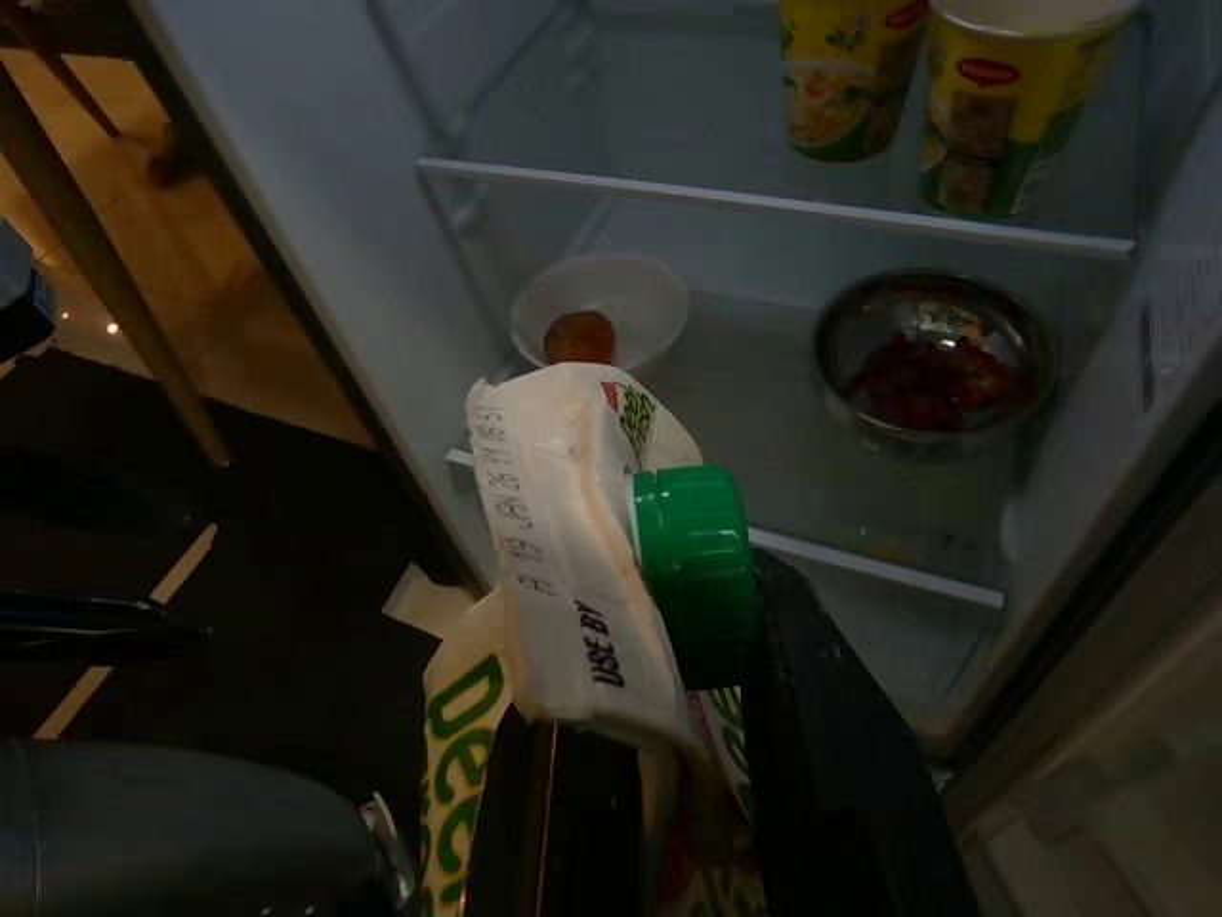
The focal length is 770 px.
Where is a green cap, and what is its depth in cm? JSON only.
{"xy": [690, 572], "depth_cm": 8.2}
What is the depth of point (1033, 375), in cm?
51.8
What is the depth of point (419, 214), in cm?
56.6
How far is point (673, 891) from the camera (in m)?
0.087
